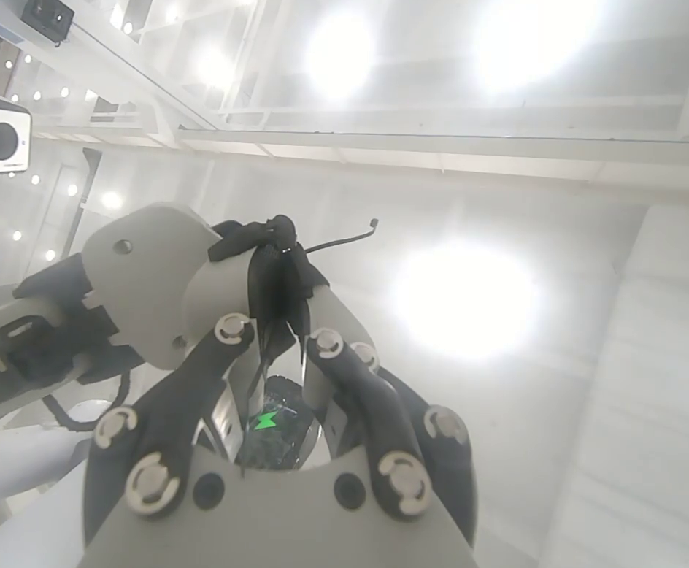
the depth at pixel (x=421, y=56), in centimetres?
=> 250.0
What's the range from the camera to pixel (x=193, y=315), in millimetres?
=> 124
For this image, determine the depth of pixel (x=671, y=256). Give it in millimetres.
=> 1849
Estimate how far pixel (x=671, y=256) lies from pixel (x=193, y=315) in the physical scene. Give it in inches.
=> 91.8
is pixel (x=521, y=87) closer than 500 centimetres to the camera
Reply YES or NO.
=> YES
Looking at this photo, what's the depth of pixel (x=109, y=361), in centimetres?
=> 15.1
